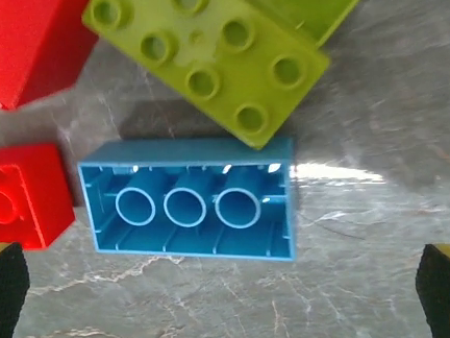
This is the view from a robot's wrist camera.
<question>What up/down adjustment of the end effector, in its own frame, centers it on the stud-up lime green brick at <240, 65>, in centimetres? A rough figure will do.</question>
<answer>Move the gripper 4 centimetres up.</answer>
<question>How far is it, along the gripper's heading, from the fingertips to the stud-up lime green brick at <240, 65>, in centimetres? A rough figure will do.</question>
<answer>3 centimetres more.</answer>
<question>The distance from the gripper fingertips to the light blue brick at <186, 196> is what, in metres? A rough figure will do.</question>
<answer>Roughly 0.03 metres.</answer>
